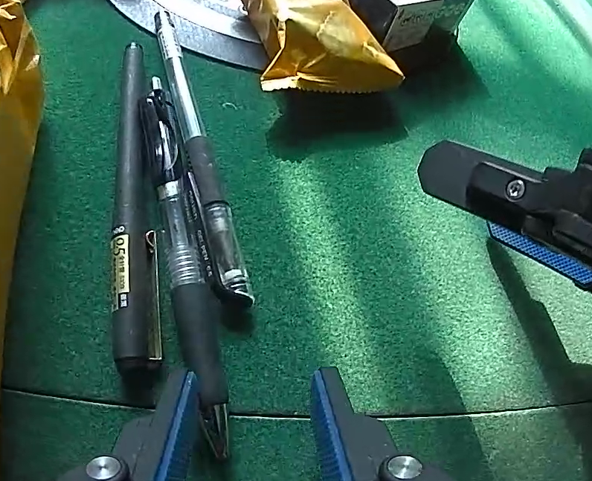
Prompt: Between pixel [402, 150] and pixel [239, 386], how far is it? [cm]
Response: roughly 12.4 cm

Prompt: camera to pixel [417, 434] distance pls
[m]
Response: It's roughly 0.145 m from the lens.

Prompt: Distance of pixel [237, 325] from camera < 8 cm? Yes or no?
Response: no

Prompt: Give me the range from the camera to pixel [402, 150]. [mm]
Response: About 199 mm from the camera.

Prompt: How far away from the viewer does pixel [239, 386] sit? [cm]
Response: Close to 13.8 cm.

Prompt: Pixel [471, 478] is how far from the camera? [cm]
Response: The depth is 14.1 cm.

